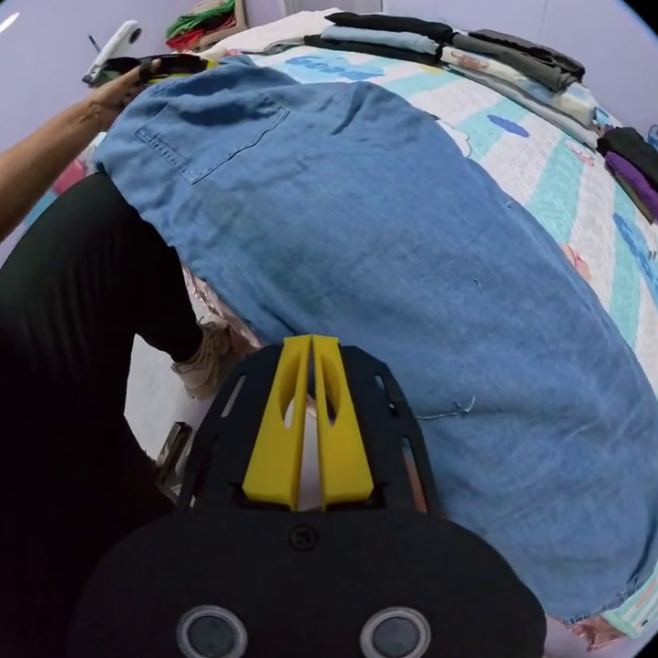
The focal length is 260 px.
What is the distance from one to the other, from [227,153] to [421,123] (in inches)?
8.68

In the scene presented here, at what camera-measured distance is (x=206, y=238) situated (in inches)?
9.19

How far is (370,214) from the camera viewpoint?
200mm

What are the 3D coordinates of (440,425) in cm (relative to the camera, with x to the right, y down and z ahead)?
(8.1, 6.8, 16.7)

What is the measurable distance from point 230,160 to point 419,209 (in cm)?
20.3

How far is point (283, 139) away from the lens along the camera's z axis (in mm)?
231

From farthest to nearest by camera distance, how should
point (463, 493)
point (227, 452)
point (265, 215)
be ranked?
point (265, 215) > point (463, 493) > point (227, 452)

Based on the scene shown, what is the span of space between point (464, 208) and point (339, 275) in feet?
0.420

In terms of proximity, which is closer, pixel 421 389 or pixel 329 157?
pixel 421 389

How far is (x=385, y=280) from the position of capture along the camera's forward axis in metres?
0.187

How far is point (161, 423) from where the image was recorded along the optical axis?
27.44 inches

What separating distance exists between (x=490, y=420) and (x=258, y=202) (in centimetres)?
26.6

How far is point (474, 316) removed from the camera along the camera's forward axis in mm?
170

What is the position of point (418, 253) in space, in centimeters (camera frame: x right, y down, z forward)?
(6.9, -5.7, 18.7)

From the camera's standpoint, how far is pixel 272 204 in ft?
0.712

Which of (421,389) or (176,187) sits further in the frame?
(176,187)

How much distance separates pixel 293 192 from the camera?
0.705 ft

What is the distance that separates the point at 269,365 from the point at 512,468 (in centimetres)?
19.3

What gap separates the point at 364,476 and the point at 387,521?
0.054 ft

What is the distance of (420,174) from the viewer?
209 millimetres

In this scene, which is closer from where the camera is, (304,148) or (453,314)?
(453,314)

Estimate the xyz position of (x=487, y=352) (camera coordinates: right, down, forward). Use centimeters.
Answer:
(11.2, 1.5, 16.3)

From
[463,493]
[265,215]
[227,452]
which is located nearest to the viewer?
[227,452]
